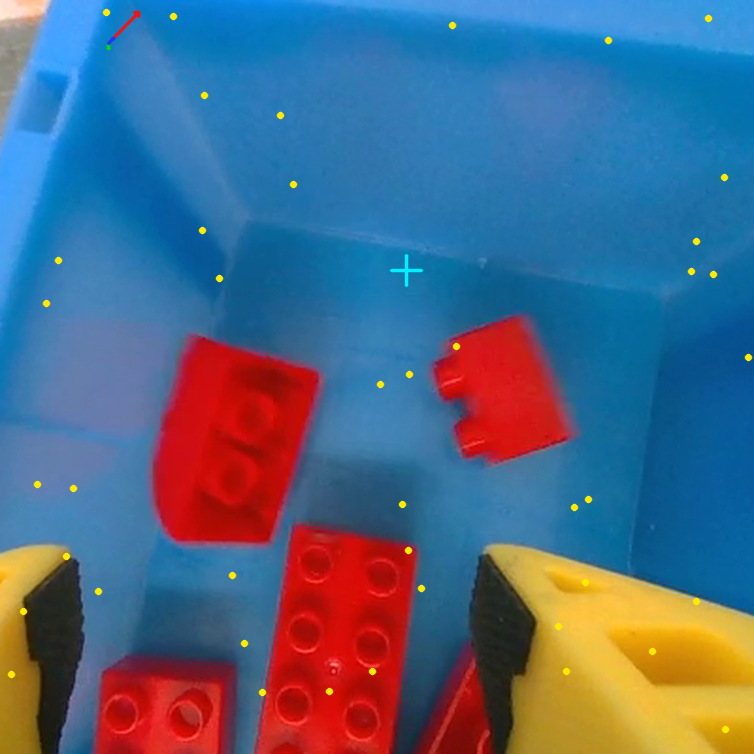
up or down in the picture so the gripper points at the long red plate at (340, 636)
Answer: Down
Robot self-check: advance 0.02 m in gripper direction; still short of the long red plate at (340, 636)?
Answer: Yep
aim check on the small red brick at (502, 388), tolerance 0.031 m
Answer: Nope
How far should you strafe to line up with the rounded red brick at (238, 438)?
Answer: Left 0.009 m
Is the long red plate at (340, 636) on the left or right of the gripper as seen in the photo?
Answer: Right
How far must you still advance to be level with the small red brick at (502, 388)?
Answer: Approximately 0.083 m
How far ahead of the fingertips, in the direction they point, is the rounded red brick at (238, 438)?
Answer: Approximately 0.082 m
